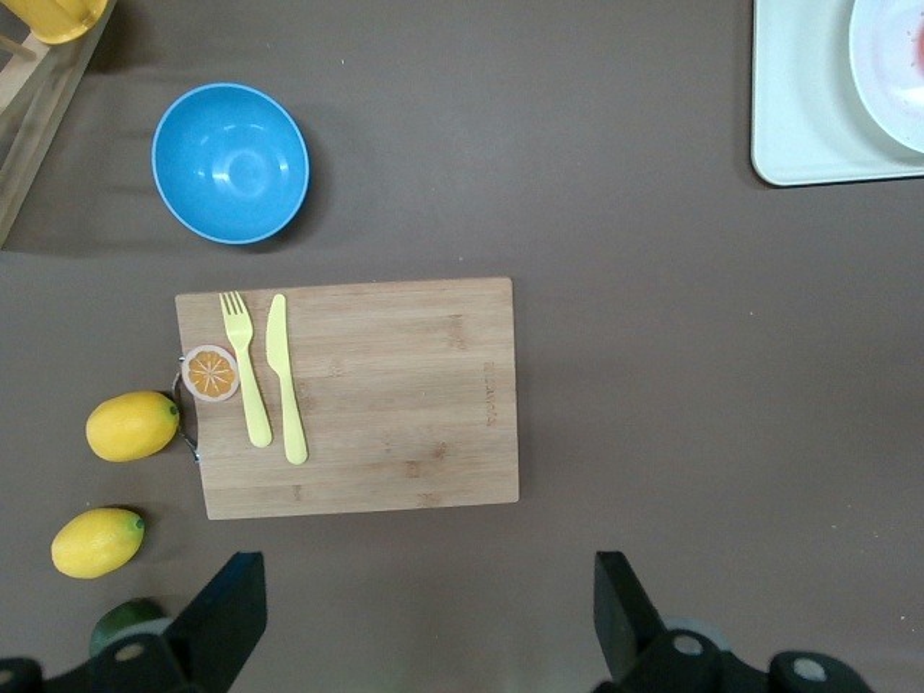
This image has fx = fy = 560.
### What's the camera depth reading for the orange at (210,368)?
55.5 centimeters

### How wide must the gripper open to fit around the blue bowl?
13.5 centimeters

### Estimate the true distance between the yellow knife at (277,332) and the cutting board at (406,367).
13.1 centimeters

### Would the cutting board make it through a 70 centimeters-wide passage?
yes

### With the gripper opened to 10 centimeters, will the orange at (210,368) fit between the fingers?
yes

